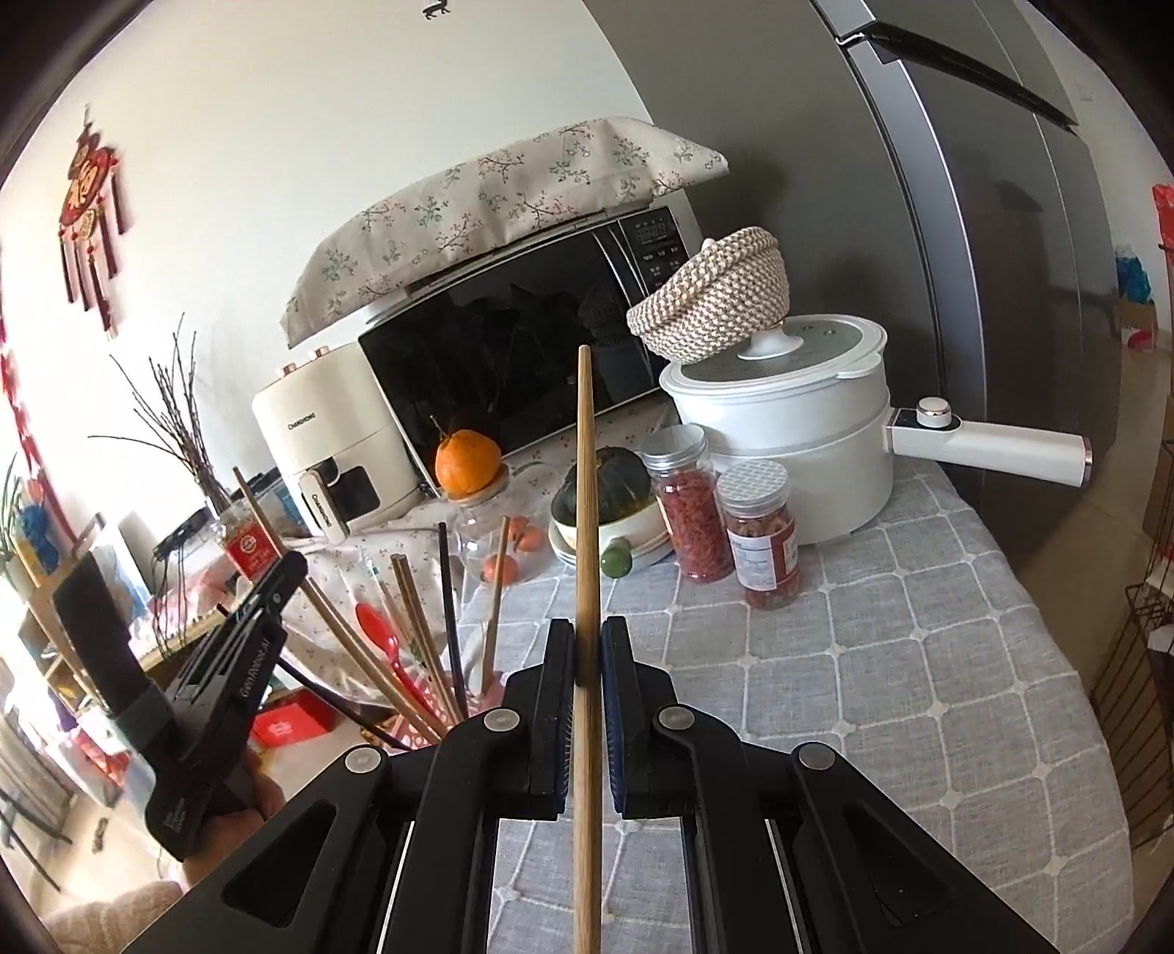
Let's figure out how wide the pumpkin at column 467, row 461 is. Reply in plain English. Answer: The real width of the pumpkin at column 467, row 461 is roughly 7.2 cm.
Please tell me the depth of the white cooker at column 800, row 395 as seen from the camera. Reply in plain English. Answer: The photo places the white cooker at column 800, row 395 at a depth of 31.3 cm.
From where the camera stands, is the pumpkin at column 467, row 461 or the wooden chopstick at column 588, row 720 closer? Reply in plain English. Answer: Out of the pumpkin at column 467, row 461 and the wooden chopstick at column 588, row 720, closest to the camera is the wooden chopstick.
